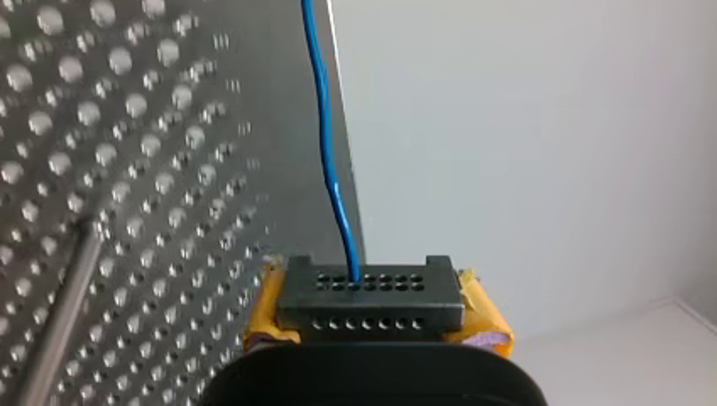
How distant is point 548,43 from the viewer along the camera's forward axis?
984 millimetres

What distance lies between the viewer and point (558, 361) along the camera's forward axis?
1330 millimetres

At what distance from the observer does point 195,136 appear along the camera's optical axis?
0.238m

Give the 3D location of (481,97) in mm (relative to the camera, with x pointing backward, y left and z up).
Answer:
(-983, -232, 231)

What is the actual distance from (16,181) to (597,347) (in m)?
1.409

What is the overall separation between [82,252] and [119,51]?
3.53 inches

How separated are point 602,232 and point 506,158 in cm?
38.4

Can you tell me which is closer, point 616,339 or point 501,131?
point 501,131

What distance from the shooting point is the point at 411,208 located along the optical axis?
41.96 inches

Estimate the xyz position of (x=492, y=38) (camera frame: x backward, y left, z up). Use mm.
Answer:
(-937, -242, 329)

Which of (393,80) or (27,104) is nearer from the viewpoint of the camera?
(27,104)

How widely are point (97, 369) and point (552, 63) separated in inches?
38.43

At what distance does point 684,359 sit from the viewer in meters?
1.278

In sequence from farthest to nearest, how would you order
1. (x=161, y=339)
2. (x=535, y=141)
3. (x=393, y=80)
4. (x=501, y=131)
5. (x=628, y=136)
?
(x=628, y=136) > (x=535, y=141) > (x=501, y=131) > (x=393, y=80) > (x=161, y=339)

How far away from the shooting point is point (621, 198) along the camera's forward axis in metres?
1.245

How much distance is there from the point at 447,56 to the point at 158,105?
2.560 ft

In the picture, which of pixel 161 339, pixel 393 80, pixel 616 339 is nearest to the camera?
pixel 161 339

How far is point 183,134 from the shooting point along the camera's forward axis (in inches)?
9.32

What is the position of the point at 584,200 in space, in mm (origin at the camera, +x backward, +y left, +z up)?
(-1216, -532, 40)

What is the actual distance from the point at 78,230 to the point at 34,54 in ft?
0.272

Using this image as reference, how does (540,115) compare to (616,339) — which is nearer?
(540,115)

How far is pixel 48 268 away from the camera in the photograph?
9.94 inches

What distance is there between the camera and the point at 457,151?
1.024m
